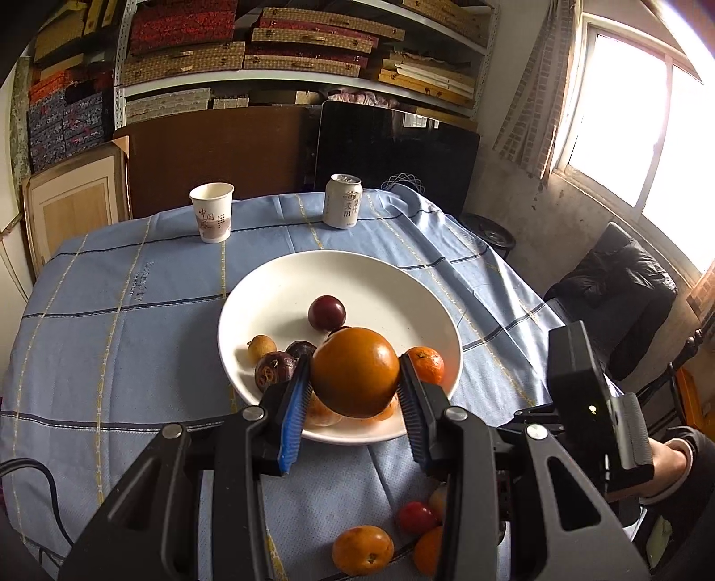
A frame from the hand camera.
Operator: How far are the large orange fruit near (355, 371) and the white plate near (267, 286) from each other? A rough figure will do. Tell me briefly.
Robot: About 10 inches apart.
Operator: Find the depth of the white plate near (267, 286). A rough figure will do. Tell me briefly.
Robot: Looks like 13 inches.
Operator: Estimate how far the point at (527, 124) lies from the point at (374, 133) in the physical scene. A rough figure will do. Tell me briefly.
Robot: It's about 33 inches.
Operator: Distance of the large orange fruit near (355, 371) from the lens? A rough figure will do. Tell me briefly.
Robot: I'd estimate 4 inches.
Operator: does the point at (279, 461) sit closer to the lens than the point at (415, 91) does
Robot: yes
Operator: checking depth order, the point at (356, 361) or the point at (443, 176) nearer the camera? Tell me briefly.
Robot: That's the point at (356, 361).
